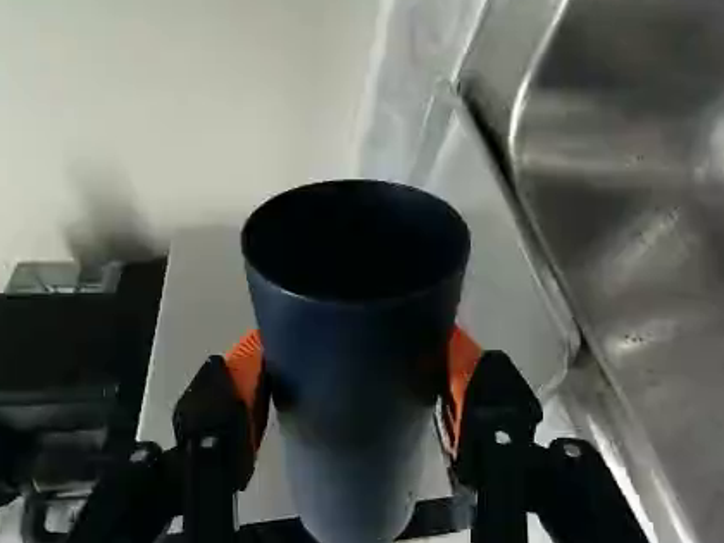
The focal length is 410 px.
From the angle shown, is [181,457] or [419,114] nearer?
[181,457]

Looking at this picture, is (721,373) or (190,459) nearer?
(190,459)

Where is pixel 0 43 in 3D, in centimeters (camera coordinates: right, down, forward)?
(-36.2, -22.8, 39.2)

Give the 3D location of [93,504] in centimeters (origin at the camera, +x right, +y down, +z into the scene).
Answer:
(-6.9, 6.0, 10.5)

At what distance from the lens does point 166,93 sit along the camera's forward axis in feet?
1.497

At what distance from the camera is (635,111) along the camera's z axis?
0.349 metres

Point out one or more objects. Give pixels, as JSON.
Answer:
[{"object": "dark blue cup", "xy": [357, 435]}]

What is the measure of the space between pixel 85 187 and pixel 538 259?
1.853ft

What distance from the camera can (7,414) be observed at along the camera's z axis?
1.435 feet

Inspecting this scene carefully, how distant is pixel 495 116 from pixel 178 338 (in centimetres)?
38.8

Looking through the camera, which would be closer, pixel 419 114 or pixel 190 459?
pixel 190 459

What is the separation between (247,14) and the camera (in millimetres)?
405

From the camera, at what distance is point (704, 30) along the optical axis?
30.0 cm

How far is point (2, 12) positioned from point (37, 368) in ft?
1.157

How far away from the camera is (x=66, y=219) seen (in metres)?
0.582

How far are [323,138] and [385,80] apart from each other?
0.382 ft

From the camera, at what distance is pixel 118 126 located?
0.480m

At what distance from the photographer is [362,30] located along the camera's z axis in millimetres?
431
